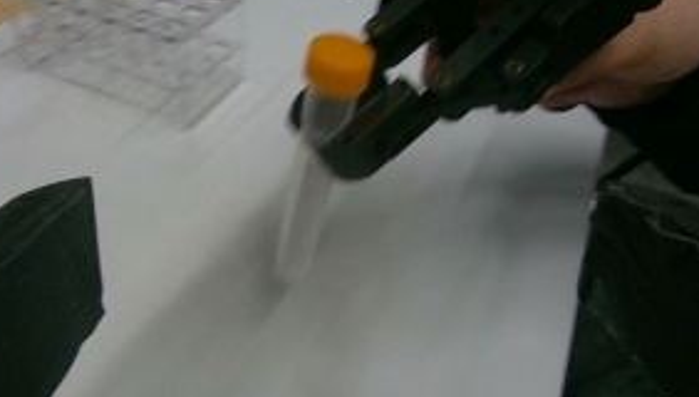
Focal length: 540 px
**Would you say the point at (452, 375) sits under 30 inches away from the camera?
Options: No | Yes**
Yes

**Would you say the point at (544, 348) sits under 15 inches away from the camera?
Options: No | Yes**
Yes

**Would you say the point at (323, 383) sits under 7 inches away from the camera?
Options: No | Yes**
No

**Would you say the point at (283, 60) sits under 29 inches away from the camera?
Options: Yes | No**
Yes

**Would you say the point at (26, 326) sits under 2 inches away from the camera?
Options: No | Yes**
No

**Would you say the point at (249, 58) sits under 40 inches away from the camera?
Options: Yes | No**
Yes

